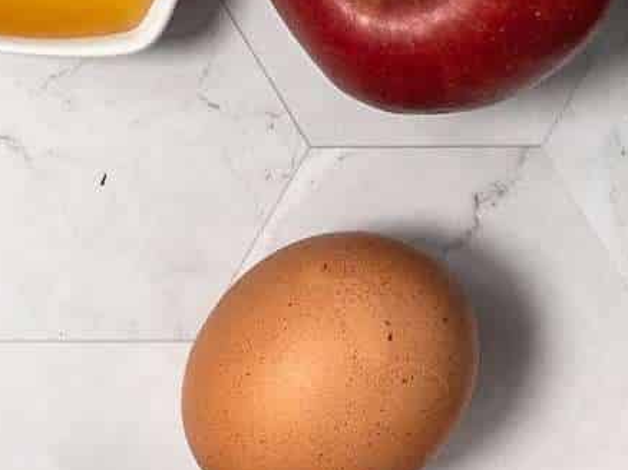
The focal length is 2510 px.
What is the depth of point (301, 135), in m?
0.493
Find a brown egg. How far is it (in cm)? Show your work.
Pixel: (329, 371)
Endpoints: (204, 467), (452, 278)
Span in pixels = √((452 - 204)² + (467 - 278)²) = 312 px
True span ≈ 5.6 cm
Distance = focal length × true span / span in pixels = 2510 × 5.6 / 312 = 45.1 cm
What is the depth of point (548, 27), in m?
0.440
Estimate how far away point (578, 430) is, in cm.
49.5
